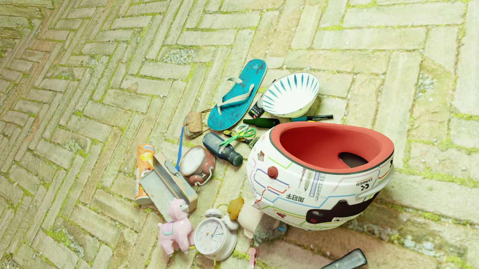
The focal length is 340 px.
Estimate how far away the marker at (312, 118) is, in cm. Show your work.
Edge pixels: (291, 119), (333, 117)
Actual size across the line of sight ≈ 12.1 cm
Apparent size = √((333 - 291)² + (119 - 117)²) = 42 px
Distance = focal length · actual size / apparent size = 340 · 12.1 / 42 = 98.0 cm
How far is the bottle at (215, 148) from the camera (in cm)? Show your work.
Edge pixels: (204, 136), (241, 164)
Actual size across the line of sight ≈ 14.7 cm
Apparent size = √((241 - 204)² + (164 - 136)²) = 46 px
Distance = focal length · actual size / apparent size = 340 · 14.7 / 46 = 108.7 cm
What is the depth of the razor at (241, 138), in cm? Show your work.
Edge pixels: (219, 143), (254, 144)
Actual size across the line of sight ≈ 11.0 cm
Apparent size = √((254 - 219)² + (144 - 143)²) = 35 px
Distance = focal length · actual size / apparent size = 340 · 11.0 / 35 = 106.9 cm
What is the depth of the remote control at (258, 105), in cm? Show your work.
Edge pixels: (276, 80), (248, 114)
Actual size across the line of sight ≈ 14.0 cm
Apparent size = √((276 - 248)² + (114 - 80)²) = 44 px
Distance = focal length · actual size / apparent size = 340 · 14.0 / 44 = 108.2 cm
